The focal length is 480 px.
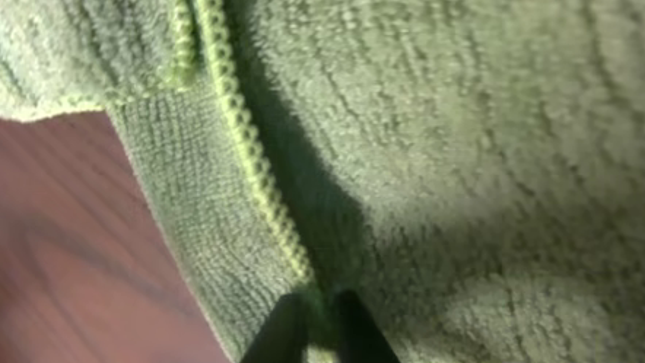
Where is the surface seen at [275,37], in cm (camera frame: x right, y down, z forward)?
(-0.8, -2.4, 7.9)

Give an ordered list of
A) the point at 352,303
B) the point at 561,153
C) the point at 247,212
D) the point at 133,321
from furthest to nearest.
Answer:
1. the point at 133,321
2. the point at 247,212
3. the point at 352,303
4. the point at 561,153

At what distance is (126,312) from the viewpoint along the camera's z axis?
168mm

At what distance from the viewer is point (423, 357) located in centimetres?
9.5

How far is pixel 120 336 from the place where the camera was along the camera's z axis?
0.584ft

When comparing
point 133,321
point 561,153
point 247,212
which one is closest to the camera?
point 561,153

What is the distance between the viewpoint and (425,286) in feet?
0.29

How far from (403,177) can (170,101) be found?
0.202 feet

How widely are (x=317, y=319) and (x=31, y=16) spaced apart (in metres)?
0.09

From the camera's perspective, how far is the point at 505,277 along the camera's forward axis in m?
0.08

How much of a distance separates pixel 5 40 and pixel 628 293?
13.2 cm

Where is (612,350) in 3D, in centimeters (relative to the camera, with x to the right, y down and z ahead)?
(4.5, 2.6, 7.6)

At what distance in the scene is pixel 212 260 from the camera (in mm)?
128

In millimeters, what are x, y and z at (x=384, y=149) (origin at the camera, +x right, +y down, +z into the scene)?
(10, -5, 79)

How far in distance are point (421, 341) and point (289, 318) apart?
1.14 inches

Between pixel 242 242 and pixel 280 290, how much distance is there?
0.051 ft

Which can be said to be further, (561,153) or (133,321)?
(133,321)

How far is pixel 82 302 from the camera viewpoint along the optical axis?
7.27 inches

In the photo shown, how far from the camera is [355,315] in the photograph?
0.08 m

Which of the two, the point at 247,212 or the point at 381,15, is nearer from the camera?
the point at 381,15

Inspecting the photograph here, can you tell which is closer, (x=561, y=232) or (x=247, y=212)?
(x=561, y=232)

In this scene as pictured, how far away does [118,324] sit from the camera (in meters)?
0.17

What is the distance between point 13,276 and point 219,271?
0.14 metres
